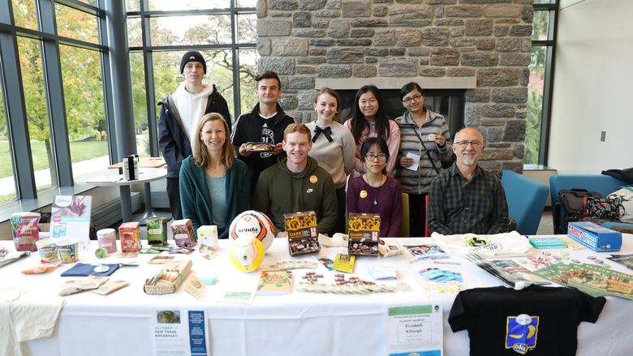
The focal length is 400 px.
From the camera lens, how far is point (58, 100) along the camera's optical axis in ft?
13.8

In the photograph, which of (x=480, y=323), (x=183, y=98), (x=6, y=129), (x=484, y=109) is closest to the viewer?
(x=480, y=323)

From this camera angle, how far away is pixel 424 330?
134cm

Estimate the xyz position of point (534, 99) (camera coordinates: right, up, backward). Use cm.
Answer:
(287, 104, -532)

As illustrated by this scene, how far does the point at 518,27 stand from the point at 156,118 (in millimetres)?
4497

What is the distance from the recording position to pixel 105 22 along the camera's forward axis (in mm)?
4945

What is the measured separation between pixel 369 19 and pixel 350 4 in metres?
0.25

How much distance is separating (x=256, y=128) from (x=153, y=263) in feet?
4.06

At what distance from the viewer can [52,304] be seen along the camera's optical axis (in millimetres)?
1343

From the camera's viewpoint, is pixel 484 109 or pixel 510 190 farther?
pixel 484 109

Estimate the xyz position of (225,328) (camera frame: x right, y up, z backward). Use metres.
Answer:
(-0.30, -0.50, -1.34)

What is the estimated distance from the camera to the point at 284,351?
136cm

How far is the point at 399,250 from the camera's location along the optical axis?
1729 millimetres

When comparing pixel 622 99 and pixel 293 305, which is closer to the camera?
pixel 293 305

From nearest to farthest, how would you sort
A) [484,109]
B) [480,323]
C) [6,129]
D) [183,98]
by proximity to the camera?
[480,323]
[183,98]
[6,129]
[484,109]

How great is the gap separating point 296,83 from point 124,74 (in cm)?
233

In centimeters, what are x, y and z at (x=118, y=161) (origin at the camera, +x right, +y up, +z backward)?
(-256, 21, -524)

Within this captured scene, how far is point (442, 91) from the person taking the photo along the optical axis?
175 inches

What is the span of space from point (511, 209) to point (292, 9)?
2.84m

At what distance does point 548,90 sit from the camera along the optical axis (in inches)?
207

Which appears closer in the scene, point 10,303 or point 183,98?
point 10,303

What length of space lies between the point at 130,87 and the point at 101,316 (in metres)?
4.42

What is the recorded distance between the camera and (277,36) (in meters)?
4.21
